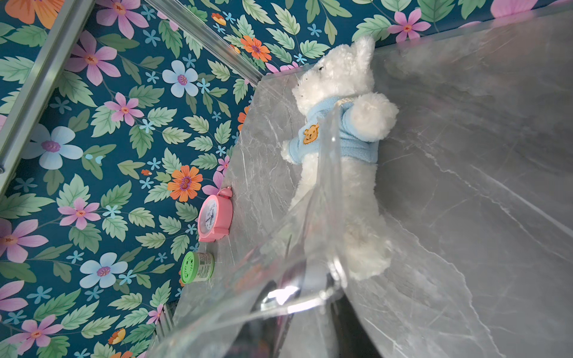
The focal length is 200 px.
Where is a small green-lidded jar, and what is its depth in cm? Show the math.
Pixel: (198, 265)
Opposite edges: (181, 267), (213, 269)
Apparent size = √((213 - 181)² + (269 - 267)²) = 32 px
Real size ≈ 8.1 cm
Depth = focal length × real size / apparent size = 200 × 8.1 / 32 = 50.6 cm
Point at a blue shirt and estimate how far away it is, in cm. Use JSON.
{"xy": [357, 148], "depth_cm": 24.1}
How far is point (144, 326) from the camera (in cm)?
61.1
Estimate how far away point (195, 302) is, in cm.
52.3
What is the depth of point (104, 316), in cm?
53.9
